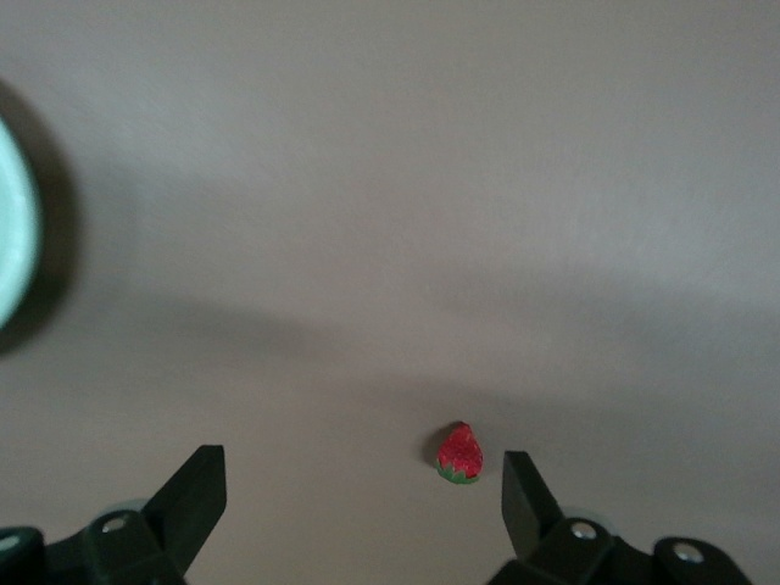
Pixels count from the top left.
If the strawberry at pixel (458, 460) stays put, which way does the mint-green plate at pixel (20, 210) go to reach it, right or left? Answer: Right
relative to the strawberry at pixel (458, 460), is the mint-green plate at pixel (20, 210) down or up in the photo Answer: Up
